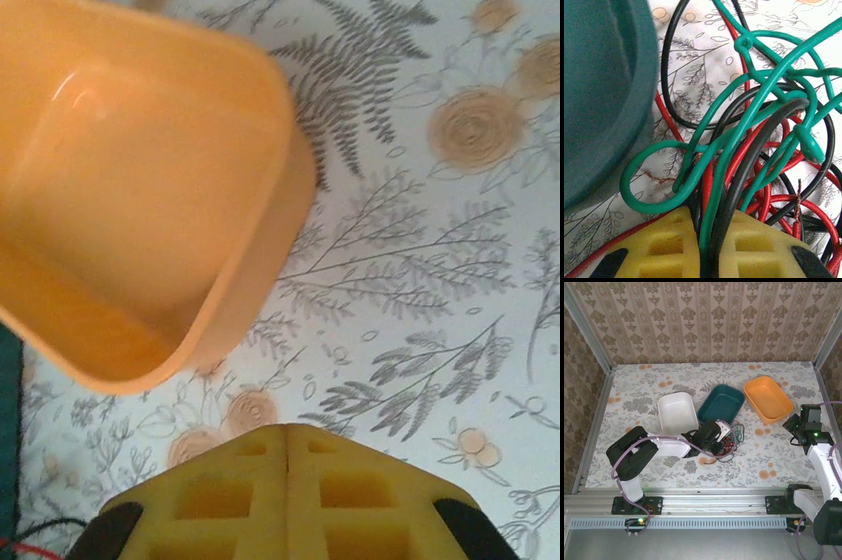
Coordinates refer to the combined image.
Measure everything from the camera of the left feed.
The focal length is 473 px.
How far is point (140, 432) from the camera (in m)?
0.263
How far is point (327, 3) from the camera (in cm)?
25.9
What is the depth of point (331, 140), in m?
0.245
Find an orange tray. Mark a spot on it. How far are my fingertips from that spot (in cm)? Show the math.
Where the fingertips would meet: pixel (286, 449), depth ≈ 9.3 cm
Orange tray: pixel (96, 186), depth ≈ 30.3 cm
Ahead = object depth − fingertip depth = 30.3 − 9.3 = 21.0 cm
Right of the fingertips ≈ -12.0 cm
Down from the fingertips ≈ -9.0 cm
Straight-line distance = √(ahead² + right² + down²) = √(21.0² + (-12.0)² + (-9.0)²) = 25.8 cm
